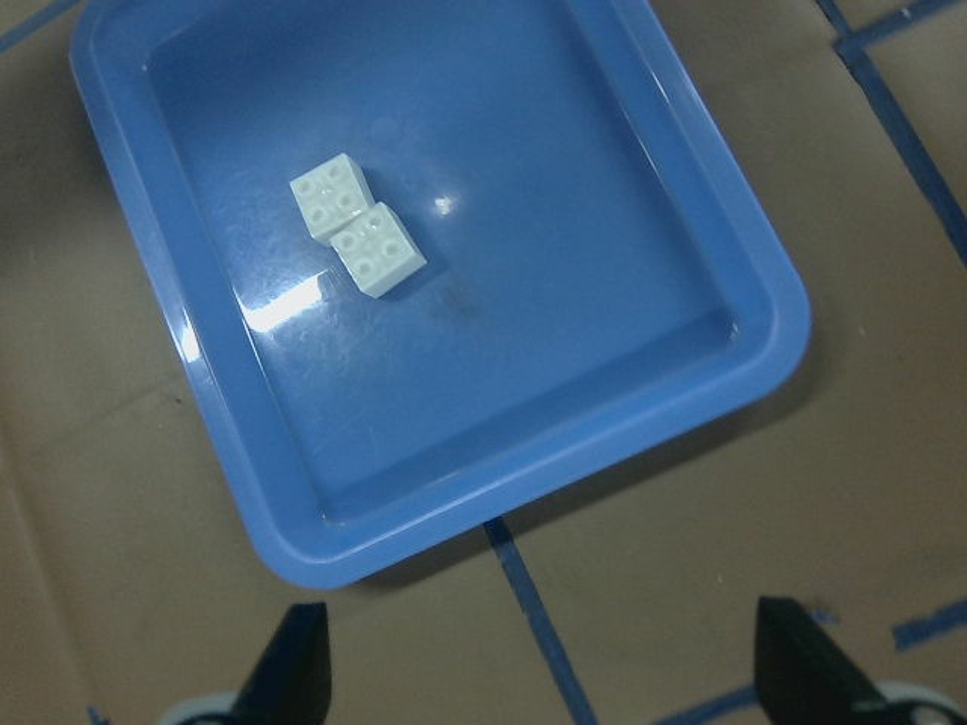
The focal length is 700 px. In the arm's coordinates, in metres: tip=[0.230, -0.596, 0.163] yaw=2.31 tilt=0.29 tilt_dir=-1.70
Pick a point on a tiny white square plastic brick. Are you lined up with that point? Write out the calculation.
Tiny white square plastic brick: at (378, 249)
Spot straight below the gripper: (584, 534)
Gap right in the image ≈ -0.091 m
Gap up in the image ≈ 0.135 m
Image right, in the arm's axes = (cos(yaw), sin(yaw)) = (cos(2.31), sin(2.31)) = (-0.674, 0.739)
Image up, in the arm's axes = (-sin(yaw), cos(yaw)) = (-0.739, -0.674)
Move = gap right × image right + gap up × image up = -0.091 × (-0.674, 0.739) + 0.135 × (-0.739, -0.674) = (-0.038, -0.158) m
Goal = tip + move = (0.230, -0.596) + (-0.038, -0.158) = (0.192, -0.754) m
Length of the move = √((-0.038)² + (-0.158)²) = 0.163 m
Lined up (within 0.02 m)? 0.163 ≥ 0.02, so no
